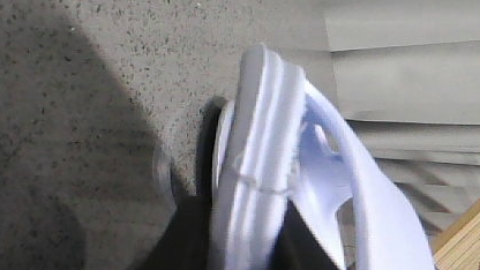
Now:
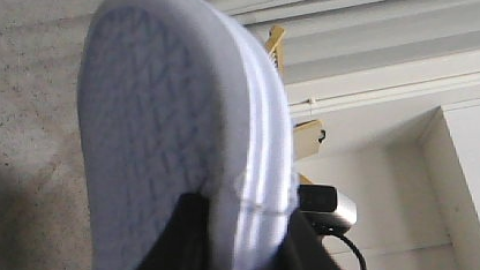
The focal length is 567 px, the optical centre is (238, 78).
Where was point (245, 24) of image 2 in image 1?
[462, 164]
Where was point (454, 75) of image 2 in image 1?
out of view
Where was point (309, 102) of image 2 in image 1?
out of view
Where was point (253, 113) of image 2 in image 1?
moved
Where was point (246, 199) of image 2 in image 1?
moved
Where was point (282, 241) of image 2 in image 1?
on the gripper
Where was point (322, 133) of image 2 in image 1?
out of view
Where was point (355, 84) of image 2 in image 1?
out of view
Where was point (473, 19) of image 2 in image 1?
out of view
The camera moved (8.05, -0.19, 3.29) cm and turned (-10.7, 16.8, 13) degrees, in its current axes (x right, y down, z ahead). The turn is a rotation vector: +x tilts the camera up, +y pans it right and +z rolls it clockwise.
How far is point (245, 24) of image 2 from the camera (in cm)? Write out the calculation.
Match in image 1: (462, 164)
Lens distortion: small
With the camera's turn undone = (462, 164) rotated by (10.7, -16.8, -13) degrees = (286, 25)
Shift in x = 286 − 245 = 41 px
Pixels from centre = 286 − 238 = 48 px
Depth = (focal length × move right − pixels from centre × move ahead) ÷ shift = (567 × 8.05 − 48 × 3.29) ÷ 41 = (4564.35 − 157.92) ÷ 41 = 4406.43 ÷ 41 = 107.5 cm
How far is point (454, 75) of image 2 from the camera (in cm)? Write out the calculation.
Match in image 1: out of view, so can't triangulate
Depth ≈ 141.2 cm
